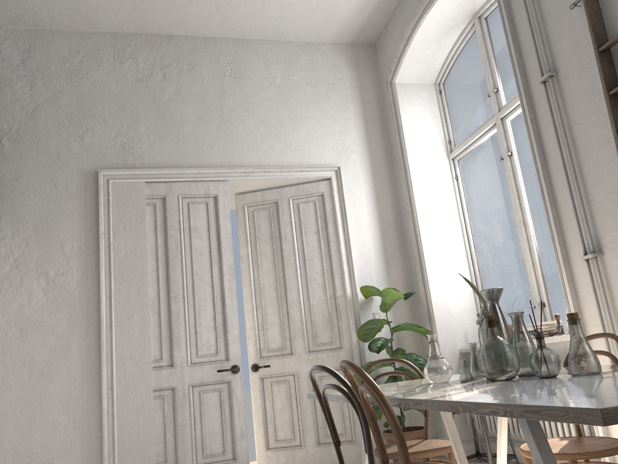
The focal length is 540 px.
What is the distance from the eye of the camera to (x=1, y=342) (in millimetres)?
4476

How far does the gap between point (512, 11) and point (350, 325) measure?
3.03 metres

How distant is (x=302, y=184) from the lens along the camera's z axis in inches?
222

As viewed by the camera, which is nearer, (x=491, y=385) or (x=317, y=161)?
(x=491, y=385)

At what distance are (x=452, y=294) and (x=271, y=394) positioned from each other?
2013mm

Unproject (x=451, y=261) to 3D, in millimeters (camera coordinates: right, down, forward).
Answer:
(1394, 242, 5251)

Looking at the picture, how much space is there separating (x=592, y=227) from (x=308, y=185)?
9.99 ft

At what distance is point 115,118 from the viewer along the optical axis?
5216mm

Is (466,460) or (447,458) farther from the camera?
(447,458)

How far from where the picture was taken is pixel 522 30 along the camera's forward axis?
3.63 meters

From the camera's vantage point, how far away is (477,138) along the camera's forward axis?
507 cm

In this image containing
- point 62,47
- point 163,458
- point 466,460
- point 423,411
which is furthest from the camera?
point 62,47

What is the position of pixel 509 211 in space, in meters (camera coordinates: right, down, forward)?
(1.75, -0.22, 4.69)

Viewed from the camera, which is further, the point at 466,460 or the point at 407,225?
the point at 407,225

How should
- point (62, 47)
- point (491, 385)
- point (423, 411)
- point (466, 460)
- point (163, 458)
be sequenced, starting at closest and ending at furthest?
point (491, 385)
point (466, 460)
point (423, 411)
point (163, 458)
point (62, 47)

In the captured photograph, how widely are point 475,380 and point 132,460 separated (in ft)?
11.0

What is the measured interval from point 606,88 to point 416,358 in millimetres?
2711

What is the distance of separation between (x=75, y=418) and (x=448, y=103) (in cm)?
462

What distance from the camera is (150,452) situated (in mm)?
4520

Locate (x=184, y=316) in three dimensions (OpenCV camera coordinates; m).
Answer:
(-1.13, 0.73, 4.90)

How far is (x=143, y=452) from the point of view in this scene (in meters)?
4.51

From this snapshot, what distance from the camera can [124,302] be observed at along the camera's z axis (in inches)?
188

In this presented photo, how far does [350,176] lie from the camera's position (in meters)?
5.65
